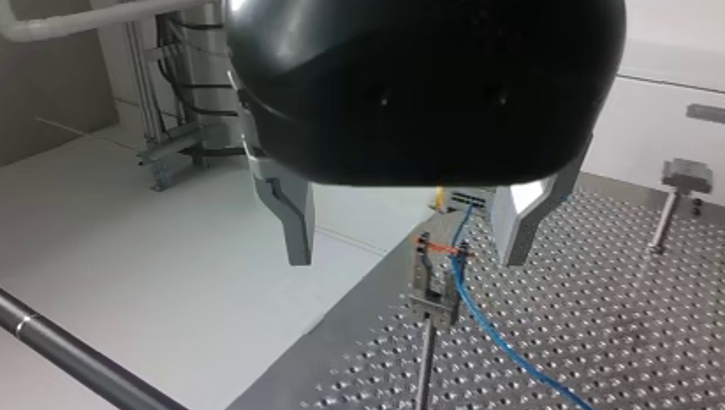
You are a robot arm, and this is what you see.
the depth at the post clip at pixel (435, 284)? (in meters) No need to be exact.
0.4 m
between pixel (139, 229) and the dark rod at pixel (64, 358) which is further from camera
pixel (139, 229)
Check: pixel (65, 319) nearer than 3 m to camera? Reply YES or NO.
YES
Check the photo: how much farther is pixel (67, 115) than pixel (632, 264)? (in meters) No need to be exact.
1.8 m
